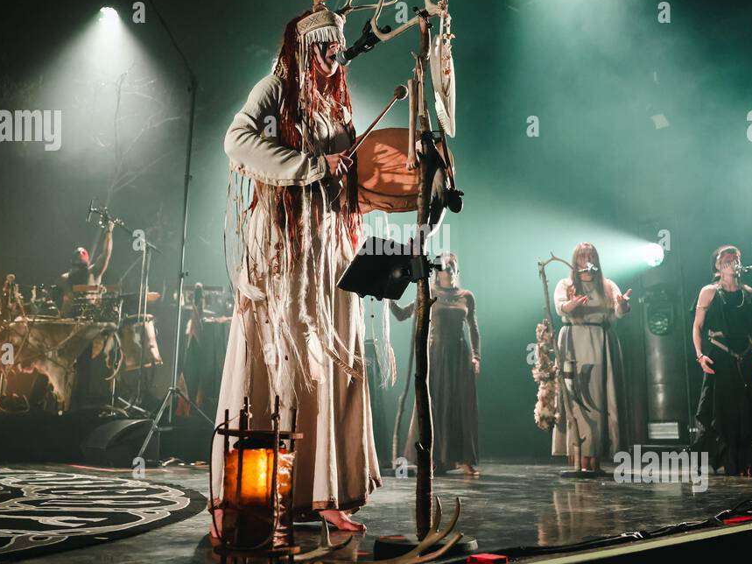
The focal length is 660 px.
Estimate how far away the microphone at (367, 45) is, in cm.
229.1
